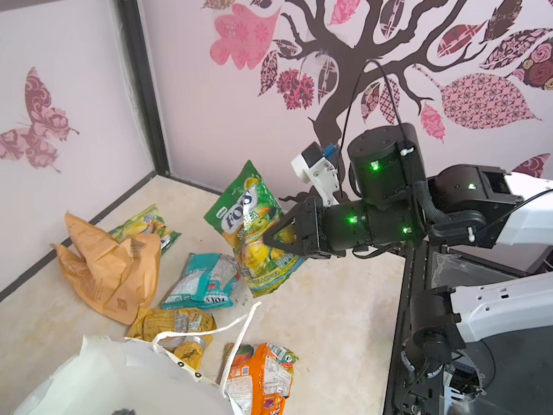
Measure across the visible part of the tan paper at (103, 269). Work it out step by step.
True size ≈ 19.4 cm
Opposite edges: (58, 258), (157, 283)
Apparent size = √((157 − 58)² + (283 − 258)²) = 102 px
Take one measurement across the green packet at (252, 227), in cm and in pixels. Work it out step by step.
True size ≈ 15.9 cm
Opposite edges: (227, 188), (285, 279)
Apparent size = √((285 − 227)² + (279 − 188)²) = 108 px
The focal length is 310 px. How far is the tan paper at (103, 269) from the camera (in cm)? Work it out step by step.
Distance = focal length × true size ÷ apparent size = 310 × 19.4 ÷ 102 = 59.0 cm
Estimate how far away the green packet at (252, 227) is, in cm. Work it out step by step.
Distance = focal length × true size ÷ apparent size = 310 × 15.9 ÷ 108 = 45.6 cm
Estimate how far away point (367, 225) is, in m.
0.375
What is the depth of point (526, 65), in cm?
50.7
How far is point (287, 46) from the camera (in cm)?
62.4
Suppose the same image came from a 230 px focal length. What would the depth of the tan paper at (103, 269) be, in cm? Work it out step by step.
Distance = focal length × true size ÷ apparent size = 230 × 19.4 ÷ 102 = 43.7 cm
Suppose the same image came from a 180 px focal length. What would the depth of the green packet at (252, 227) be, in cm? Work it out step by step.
Distance = focal length × true size ÷ apparent size = 180 × 15.9 ÷ 108 = 26.5 cm
